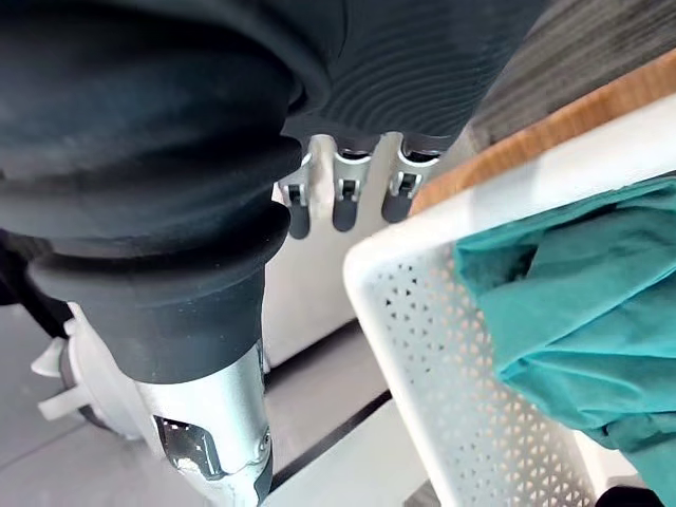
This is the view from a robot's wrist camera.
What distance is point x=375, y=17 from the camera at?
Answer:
I'd estimate 6.1 centimeters.
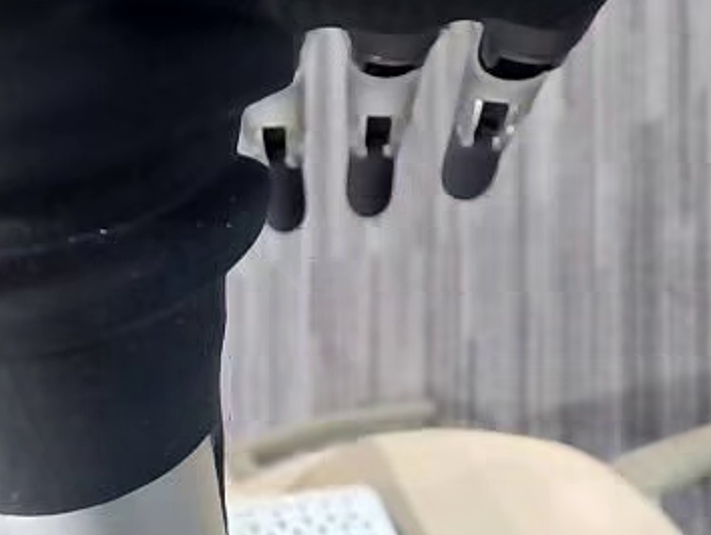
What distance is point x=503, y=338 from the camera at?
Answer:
I'd estimate 84.1 centimeters.
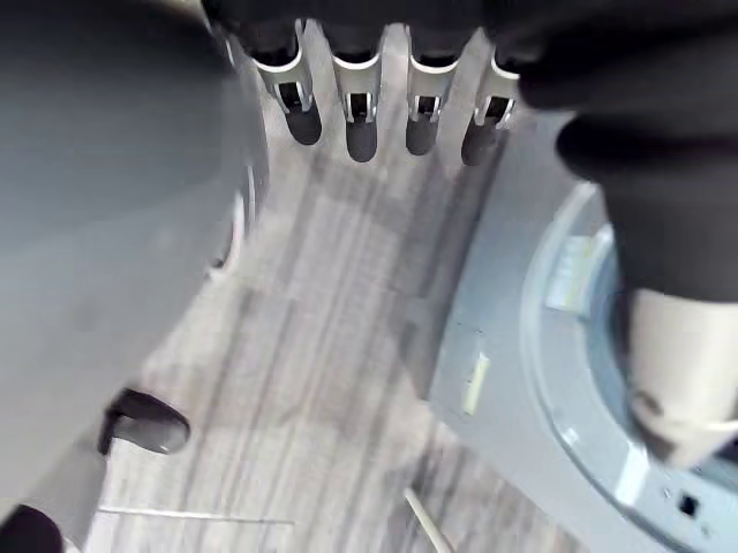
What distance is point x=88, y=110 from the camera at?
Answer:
I'd estimate 7.0 centimeters.
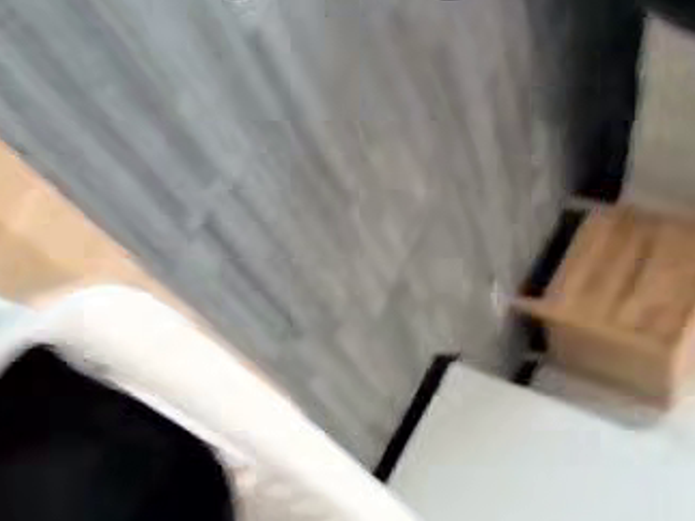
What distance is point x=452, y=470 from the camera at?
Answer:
I'd estimate 155.3 centimeters.
